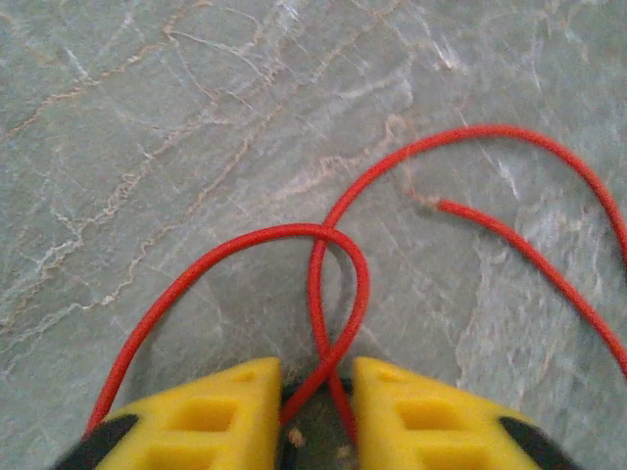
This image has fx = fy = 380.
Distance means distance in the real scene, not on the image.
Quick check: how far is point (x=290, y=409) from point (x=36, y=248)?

7.5 centimetres

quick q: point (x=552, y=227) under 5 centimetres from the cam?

No

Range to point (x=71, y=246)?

9.5 centimetres

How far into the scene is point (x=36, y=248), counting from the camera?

9.4 centimetres

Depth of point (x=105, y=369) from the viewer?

9.2 centimetres

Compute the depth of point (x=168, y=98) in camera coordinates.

10.4 centimetres

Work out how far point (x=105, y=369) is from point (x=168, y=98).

7.2 centimetres

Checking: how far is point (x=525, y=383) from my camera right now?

10.4 centimetres

